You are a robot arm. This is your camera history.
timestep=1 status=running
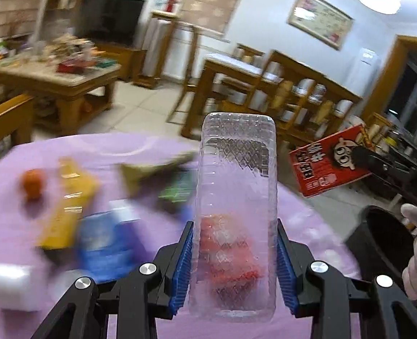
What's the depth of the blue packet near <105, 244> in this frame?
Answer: 18.4 cm
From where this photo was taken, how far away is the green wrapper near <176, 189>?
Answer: 28.7 cm
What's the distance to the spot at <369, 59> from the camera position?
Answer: 249.8 cm
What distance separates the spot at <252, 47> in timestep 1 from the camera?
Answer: 308.9 cm
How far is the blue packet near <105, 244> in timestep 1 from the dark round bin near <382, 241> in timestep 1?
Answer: 69.0 cm
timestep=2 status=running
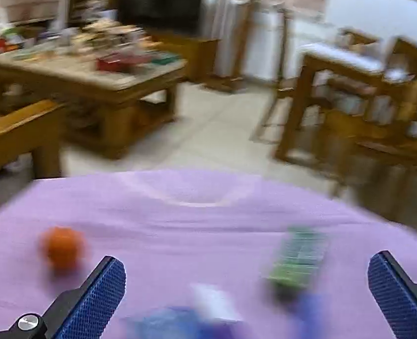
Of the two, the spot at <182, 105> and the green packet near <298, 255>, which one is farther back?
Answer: The spot at <182, 105>
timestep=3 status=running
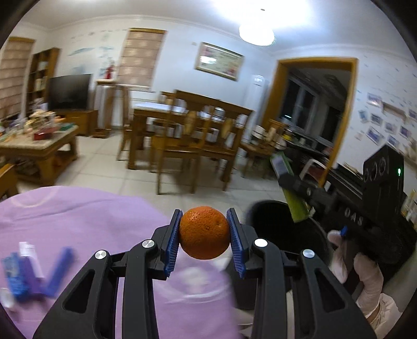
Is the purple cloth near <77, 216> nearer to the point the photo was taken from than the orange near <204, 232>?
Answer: No
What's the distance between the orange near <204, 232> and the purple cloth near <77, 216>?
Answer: 27.7 cm
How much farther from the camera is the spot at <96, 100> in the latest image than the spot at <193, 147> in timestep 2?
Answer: 35.2 cm
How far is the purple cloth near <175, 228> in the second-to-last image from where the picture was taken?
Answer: 28.0 cm
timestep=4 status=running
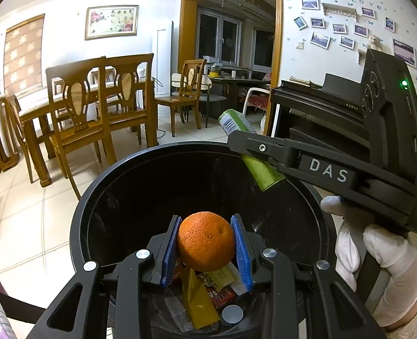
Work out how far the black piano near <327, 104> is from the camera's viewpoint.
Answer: 107.1 cm
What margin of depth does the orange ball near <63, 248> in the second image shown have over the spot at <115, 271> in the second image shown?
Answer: 11.6 cm
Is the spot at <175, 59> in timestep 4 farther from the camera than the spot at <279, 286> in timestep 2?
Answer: Yes
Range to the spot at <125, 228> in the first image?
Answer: 20.6 cm
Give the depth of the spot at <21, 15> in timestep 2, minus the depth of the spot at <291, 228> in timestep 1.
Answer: 266.6 cm
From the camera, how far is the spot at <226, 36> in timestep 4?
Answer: 366.8 cm
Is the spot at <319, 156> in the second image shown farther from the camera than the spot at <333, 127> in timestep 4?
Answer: Yes
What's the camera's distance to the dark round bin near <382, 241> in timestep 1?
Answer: 48.4 cm
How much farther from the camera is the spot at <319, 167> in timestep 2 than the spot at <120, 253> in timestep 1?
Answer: 188.0 cm
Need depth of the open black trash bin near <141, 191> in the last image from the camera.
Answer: 26.0 cm
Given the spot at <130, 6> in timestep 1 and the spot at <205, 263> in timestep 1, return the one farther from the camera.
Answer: The spot at <130, 6> in timestep 1
